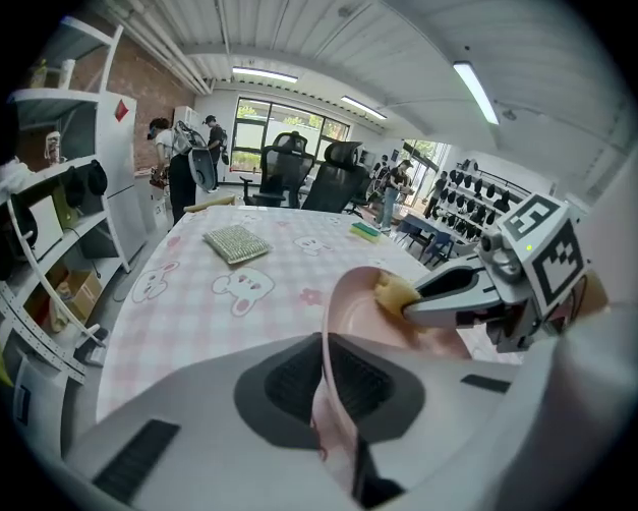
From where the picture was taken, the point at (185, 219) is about 0.3 meters away.
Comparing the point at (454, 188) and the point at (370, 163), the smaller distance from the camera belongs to the point at (454, 188).
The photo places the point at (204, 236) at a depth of 0.3 meters.
